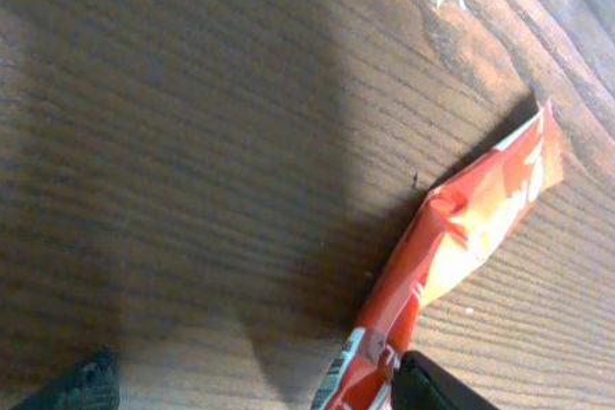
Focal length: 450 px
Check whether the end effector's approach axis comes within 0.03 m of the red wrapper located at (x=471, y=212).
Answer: No.
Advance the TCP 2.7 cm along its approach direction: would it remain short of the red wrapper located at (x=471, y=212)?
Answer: Yes.
